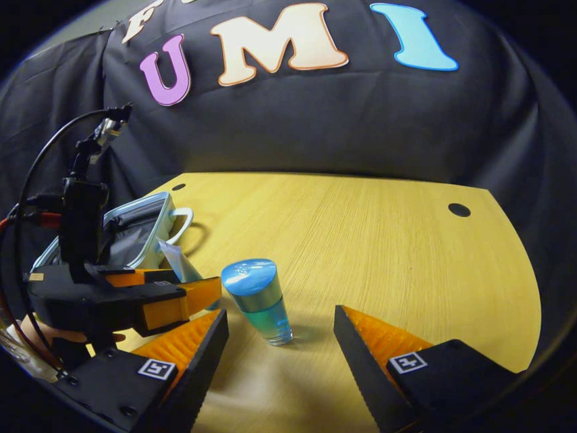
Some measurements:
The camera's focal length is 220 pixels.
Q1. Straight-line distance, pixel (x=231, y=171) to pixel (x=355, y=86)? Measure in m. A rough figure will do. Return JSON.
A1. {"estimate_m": 0.56}

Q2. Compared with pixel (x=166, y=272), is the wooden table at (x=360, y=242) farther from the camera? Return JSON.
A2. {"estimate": true}

